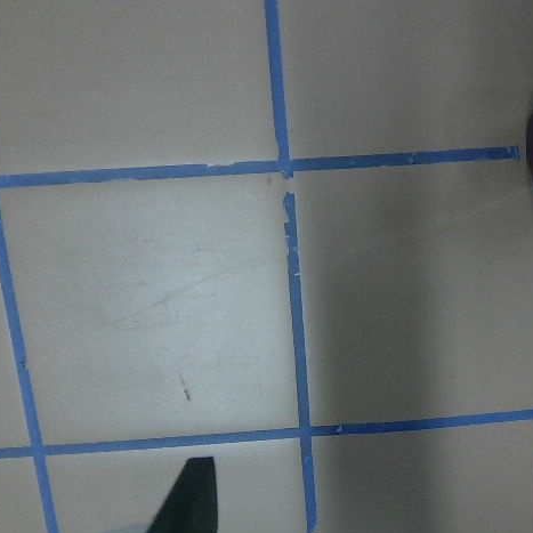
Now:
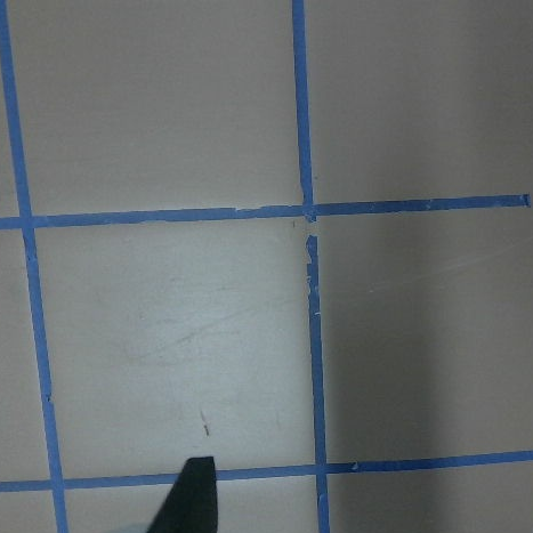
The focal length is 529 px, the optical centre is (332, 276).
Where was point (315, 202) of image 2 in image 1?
[291, 157]
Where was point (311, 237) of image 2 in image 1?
[288, 195]
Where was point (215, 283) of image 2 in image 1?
[189, 244]
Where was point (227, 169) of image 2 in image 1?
[197, 123]
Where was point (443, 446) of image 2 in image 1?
[428, 408]
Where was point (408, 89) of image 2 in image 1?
[388, 33]
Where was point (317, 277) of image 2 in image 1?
[296, 237]
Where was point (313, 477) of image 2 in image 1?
[297, 440]
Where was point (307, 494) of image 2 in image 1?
[291, 457]
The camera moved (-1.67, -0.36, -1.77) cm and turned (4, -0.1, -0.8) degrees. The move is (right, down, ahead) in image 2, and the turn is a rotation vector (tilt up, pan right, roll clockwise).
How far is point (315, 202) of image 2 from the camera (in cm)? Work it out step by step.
Match in image 1: (291, 157)
Lens distortion: small
With the camera's turn undone = (291, 157) rotated by (-4, 0.1, 0.8) degrees = (294, 195)
Disparity in x = 294 − 315 = -21 px
Pixels from centre = 294 − 332 = -38 px
Depth = (focal length × move right − pixels from centre × move ahead) ÷ disparity = (529 × (-1.67) − (-38) × (-1.77)) ÷ (-21) = (-883.43 − 67.26) ÷ (-21) = -950.69 ÷ (-21) = 45.3 cm
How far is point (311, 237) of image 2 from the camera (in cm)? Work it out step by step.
Match in image 1: (288, 195)
Lens distortion: small
With the camera's turn undone = (288, 195) rotated by (-4, 0.1, 0.8) degrees = (290, 232)
Disparity in x = 290 − 311 = -21 px
Pixels from centre = 290 − 332 = -42 px
Depth = (focal length × move right − pixels from centre × move ahead) ÷ disparity = (529 × (-1.67) − (-42) × (-1.77)) ÷ (-21) = (-883.43 − 74.34) ÷ (-21) = -957.77 ÷ (-21) = 45.6 cm
